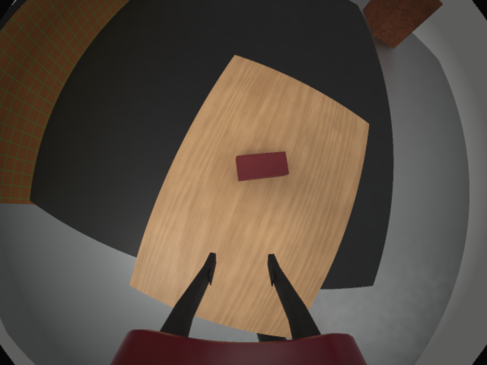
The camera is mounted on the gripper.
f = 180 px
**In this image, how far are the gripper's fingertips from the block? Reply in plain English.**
About 0.163 m from the block.

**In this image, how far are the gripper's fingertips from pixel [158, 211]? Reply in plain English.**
About 0.195 m from pixel [158, 211].

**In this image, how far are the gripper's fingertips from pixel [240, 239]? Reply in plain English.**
About 0.138 m from pixel [240, 239].

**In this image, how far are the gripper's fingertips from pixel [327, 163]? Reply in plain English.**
About 0.263 m from pixel [327, 163].

